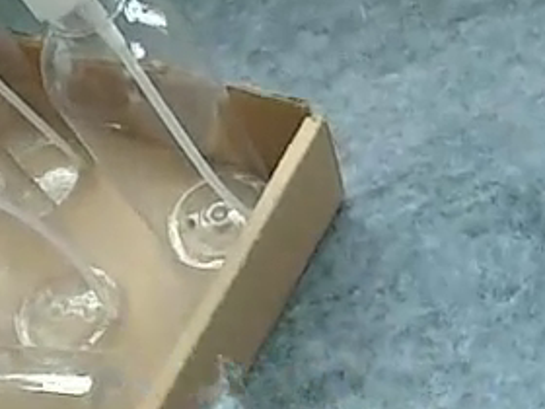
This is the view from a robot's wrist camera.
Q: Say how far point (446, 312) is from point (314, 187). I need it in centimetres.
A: My estimate is 5.2 centimetres.
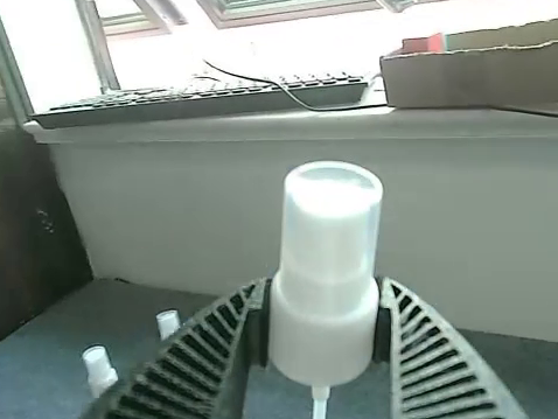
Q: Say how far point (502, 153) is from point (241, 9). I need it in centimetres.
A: My estimate is 65.6 centimetres.
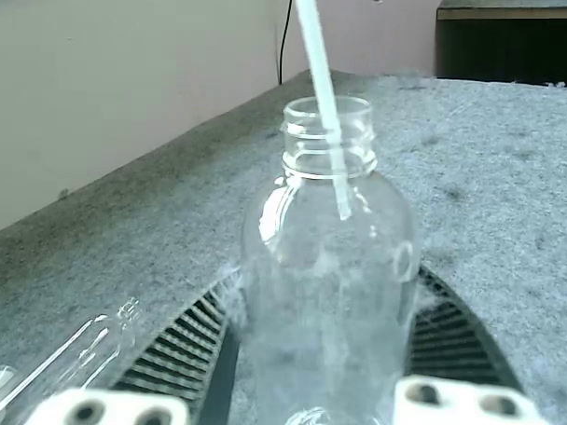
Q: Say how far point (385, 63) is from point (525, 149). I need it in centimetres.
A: My estimate is 59.4 centimetres.
